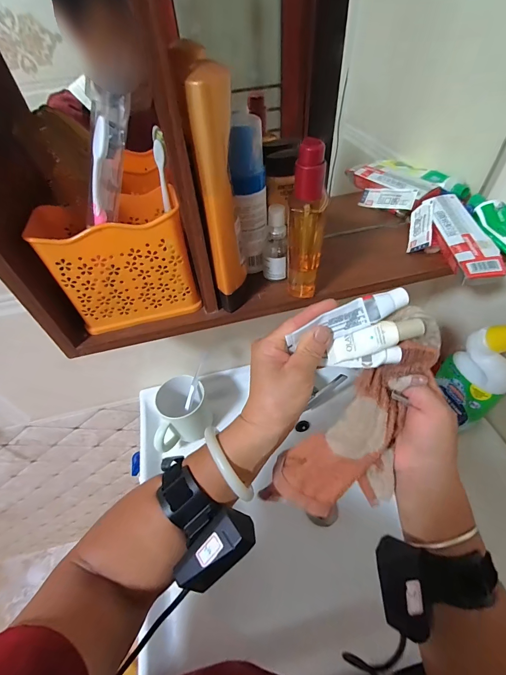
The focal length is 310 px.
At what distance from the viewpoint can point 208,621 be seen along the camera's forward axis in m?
0.409

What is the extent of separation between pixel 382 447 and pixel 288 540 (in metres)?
0.400

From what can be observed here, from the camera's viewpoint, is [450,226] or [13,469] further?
[13,469]

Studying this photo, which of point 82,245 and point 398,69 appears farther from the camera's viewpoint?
point 398,69

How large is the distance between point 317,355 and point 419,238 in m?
0.264

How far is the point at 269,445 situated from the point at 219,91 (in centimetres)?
27.3

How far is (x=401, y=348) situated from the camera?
287 millimetres

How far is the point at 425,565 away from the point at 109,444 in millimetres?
707

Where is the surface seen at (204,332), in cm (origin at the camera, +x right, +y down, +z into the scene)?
(-10.3, -1.1, 65.4)

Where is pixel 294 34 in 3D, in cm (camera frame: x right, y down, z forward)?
(18.3, -133.3, 138.5)

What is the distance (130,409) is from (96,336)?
366 mm

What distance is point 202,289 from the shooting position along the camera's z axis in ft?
1.098

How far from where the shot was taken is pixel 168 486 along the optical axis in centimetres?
26.6

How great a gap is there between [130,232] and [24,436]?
0.633 meters

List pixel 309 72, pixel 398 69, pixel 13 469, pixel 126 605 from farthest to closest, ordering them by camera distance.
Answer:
pixel 309 72 → pixel 13 469 → pixel 398 69 → pixel 126 605

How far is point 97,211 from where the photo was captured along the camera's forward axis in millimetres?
270

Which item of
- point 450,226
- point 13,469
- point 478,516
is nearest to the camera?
point 450,226

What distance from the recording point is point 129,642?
10.09 inches

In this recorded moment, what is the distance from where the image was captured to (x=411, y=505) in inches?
11.12

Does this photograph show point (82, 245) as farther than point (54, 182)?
No

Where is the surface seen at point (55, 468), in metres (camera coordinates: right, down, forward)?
(-0.522, 0.344, 0.807)

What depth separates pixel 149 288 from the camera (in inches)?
12.76

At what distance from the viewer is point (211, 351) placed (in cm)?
66.9
